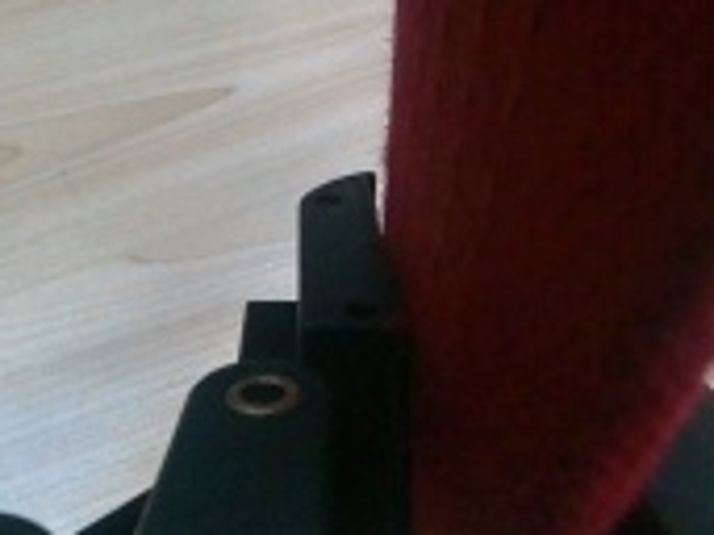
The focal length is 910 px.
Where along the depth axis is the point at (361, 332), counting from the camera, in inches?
3.4
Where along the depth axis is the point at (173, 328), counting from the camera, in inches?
9.6
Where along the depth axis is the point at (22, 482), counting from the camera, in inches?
8.4
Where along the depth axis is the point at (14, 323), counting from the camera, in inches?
9.3
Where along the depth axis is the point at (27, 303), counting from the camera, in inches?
9.5
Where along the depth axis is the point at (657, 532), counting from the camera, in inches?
2.5
